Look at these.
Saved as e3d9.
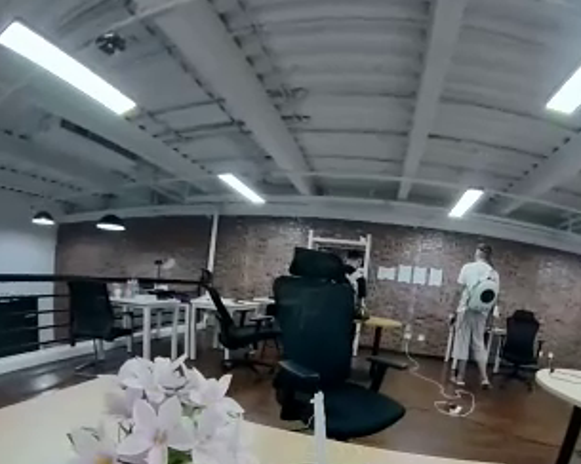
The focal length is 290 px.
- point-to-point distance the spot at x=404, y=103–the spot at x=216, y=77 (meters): 1.70
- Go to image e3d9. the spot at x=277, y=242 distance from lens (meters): 5.16
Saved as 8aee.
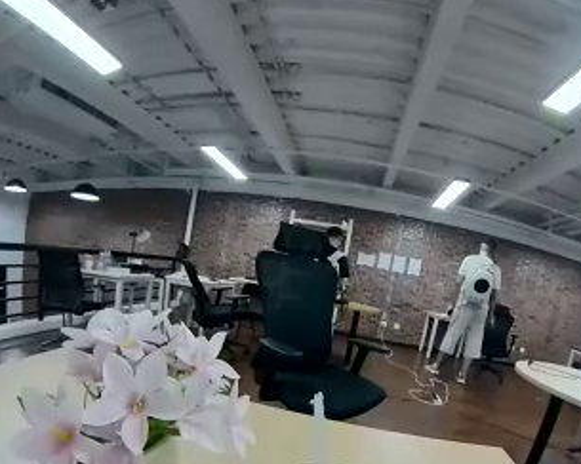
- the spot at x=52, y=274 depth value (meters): 2.18
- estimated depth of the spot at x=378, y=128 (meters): 3.43
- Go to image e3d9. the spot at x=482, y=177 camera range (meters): 3.65
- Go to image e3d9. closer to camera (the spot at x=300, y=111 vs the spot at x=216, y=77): spot at x=216, y=77
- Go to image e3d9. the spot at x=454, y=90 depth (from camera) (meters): 2.36
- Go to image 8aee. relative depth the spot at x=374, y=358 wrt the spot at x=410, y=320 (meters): -1.01
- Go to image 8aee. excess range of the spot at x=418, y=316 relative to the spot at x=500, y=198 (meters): 0.68
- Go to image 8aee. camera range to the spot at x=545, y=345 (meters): 3.84
